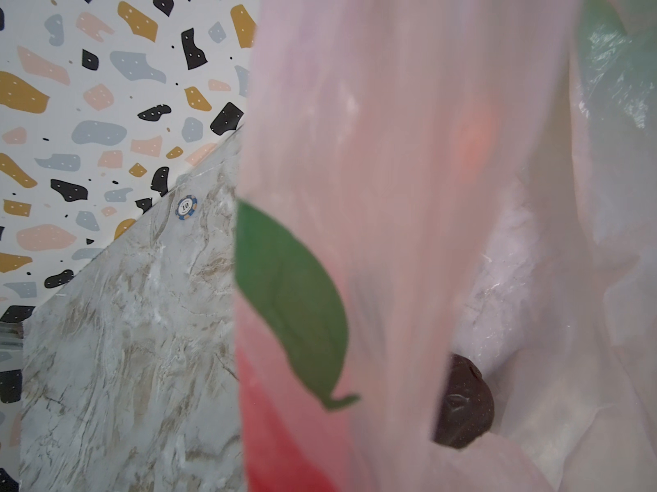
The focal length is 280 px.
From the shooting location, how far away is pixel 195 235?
41.9cm

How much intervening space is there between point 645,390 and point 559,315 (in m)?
0.064

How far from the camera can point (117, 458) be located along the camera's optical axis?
332 mm

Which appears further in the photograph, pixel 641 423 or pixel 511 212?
pixel 511 212

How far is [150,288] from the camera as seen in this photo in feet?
1.367

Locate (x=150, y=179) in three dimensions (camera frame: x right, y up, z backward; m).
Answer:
(-0.297, 0.103, -0.495)

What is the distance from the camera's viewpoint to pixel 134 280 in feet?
1.432

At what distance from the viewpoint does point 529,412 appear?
19.1cm

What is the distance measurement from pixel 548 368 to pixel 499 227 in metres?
0.117

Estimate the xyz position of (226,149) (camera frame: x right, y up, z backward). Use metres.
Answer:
(-0.163, 0.143, -0.466)

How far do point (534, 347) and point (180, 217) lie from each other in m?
0.474

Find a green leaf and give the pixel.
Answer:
(289, 298)

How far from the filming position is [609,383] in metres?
0.178

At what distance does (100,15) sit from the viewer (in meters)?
0.355

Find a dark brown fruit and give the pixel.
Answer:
(465, 405)

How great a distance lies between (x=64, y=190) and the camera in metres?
0.445

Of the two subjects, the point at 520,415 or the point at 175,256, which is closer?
the point at 520,415

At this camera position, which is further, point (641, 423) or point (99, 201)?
point (99, 201)

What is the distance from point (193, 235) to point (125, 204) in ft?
0.574
